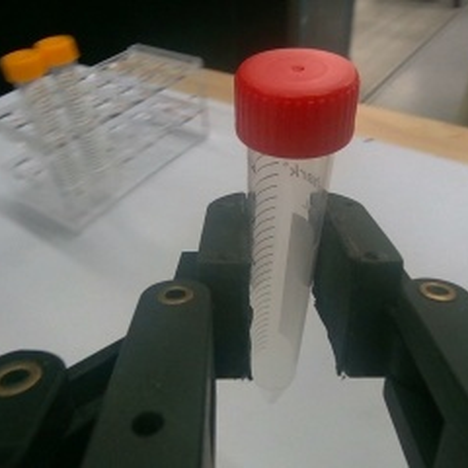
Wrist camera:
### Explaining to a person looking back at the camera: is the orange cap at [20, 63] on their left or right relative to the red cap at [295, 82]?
Right

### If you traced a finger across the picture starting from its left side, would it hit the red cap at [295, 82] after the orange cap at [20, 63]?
Yes

